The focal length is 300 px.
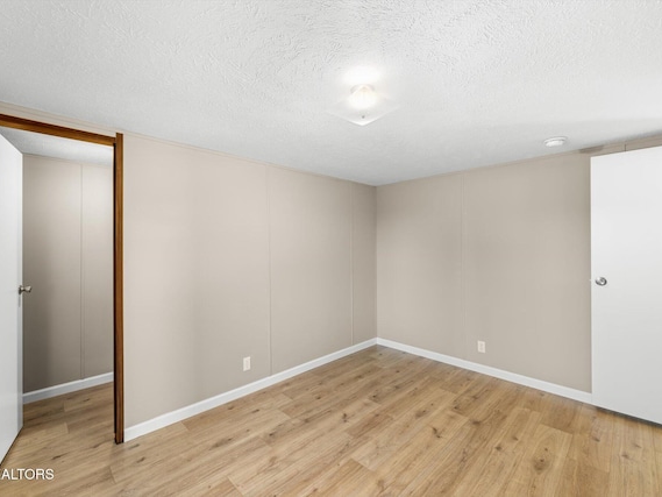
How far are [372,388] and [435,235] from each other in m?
1.99

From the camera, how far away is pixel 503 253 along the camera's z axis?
3344 mm

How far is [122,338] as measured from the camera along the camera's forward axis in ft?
7.19

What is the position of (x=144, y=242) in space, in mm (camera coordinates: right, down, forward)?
(-1481, -47, 2318)

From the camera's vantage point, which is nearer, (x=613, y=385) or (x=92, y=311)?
(x=613, y=385)

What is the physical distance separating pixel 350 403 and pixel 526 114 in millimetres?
2713

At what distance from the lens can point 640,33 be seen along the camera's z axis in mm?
1267

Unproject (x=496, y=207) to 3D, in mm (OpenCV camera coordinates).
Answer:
(1831, -454, 3391)

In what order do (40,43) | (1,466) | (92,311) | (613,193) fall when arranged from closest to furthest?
(40,43)
(1,466)
(613,193)
(92,311)

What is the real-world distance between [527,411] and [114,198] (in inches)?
151

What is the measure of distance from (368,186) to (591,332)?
294 cm

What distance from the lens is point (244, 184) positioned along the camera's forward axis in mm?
2961

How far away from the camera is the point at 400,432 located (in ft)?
7.75

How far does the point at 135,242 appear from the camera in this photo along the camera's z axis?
2272 mm

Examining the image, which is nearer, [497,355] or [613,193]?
[613,193]

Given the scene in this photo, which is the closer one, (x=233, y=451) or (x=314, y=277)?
(x=233, y=451)

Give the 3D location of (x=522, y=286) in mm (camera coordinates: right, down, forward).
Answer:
(2018, 404, 3224)

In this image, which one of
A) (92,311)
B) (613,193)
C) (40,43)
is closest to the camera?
(40,43)

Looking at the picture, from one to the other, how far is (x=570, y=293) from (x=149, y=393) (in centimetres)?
386

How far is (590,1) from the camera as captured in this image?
1.10 meters

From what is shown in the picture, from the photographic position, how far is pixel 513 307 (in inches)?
129

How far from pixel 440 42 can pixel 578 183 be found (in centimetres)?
249

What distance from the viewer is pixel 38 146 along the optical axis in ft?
8.42
